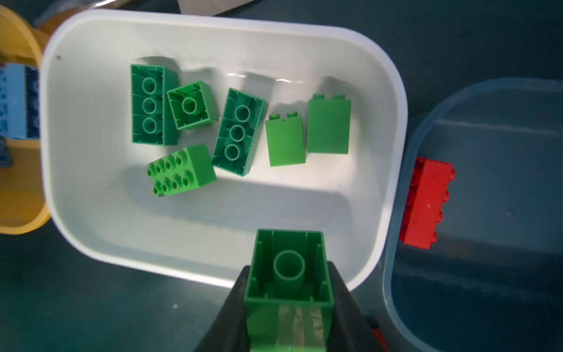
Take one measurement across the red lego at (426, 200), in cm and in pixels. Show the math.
Real size ~ 6.3 cm
Endpoints: (415, 246), (437, 161)
Apparent size = sqrt((437 - 415)**2 + (246 - 161)**2) = 88 px
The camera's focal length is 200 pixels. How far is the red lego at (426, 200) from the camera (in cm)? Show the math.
Depth = focal length * real size / apparent size = 200 * 6.3 / 88 = 14.3 cm
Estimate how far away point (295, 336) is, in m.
0.072
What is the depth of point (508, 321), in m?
0.149
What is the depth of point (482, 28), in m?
0.159
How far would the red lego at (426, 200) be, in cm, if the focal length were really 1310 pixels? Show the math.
Depth = focal length * real size / apparent size = 1310 * 6.3 / 88 = 93.8 cm
